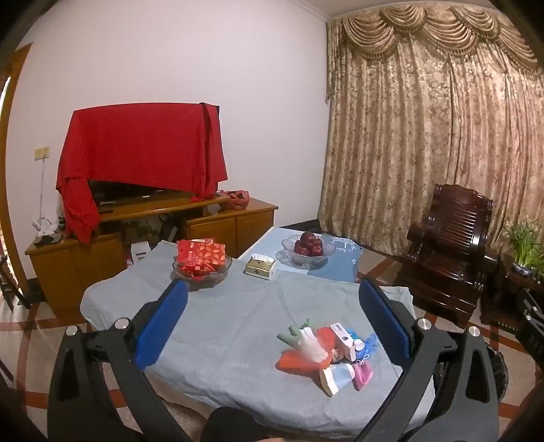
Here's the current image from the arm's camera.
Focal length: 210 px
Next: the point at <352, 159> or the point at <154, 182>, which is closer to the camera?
The point at <154, 182>.
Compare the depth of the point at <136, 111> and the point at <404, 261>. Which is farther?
The point at <404, 261>.
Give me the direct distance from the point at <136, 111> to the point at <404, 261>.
229 cm.
